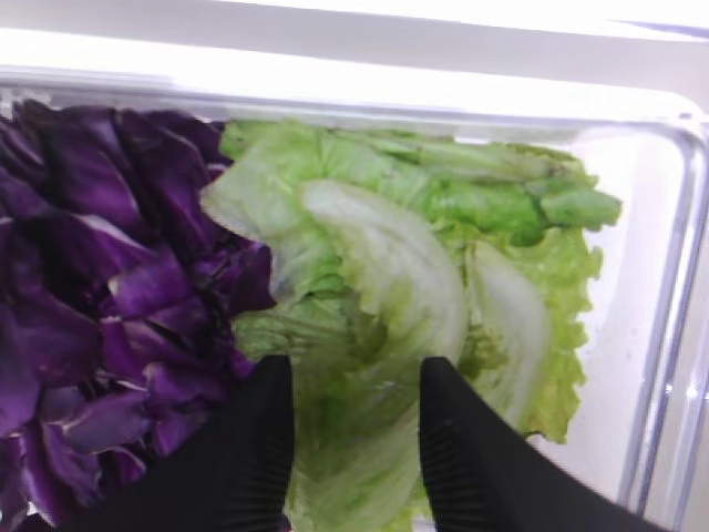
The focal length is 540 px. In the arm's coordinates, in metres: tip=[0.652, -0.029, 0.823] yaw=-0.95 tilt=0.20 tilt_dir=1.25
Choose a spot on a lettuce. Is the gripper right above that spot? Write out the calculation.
Lettuce: at (409, 299)
Spot straight below the gripper: (360, 380)
Offset right in the image ≈ 0.011 m
Offset up in the image ≈ 0.020 m
Image right, in the arm's axes = (cos(yaw), sin(yaw)) = (cos(-0.95), sin(-0.95)) = (0.582, -0.813)
Image up, in the arm's axes = (-sin(yaw), cos(yaw)) = (0.813, 0.582)
Move = offset right × image right + offset up × image up = 0.011 × (0.582, -0.813) + 0.020 × (0.813, 0.582) = (0.023, 0.003) m
Target = tip + move = (0.652, -0.029) + (0.023, 0.003) = (0.675, -0.026) m
Distance to move = √(0.023² + 0.003²) = 0.023 m
Lined up (within 0.02 m)? 0.023 ≥ 0.02, so no
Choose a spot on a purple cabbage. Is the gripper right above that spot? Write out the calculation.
Purple cabbage: at (106, 299)
Spot straight below the gripper: (360, 380)
Offset right in the image ≈ -0.068 m
Offset up in the image ≈ 0.013 m
Image right, in the arm's axes = (cos(yaw), sin(yaw)) = (cos(-0.95), sin(-0.95)) = (0.582, -0.813)
Image up, in the arm's axes = (-sin(yaw), cos(yaw)) = (0.813, 0.582)
Move = offset right × image right + offset up × image up = -0.068 × (0.582, -0.813) + 0.013 × (0.813, 0.582) = (-0.029, 0.063) m
Target = tip + move = (0.652, -0.029) + (-0.029, 0.063) = (0.623, 0.034) m
Distance to move = √((-0.029)² + 0.063²) = 0.069 m
Lined up (within 0.02 m)? 0.069 ≥ 0.02, so no
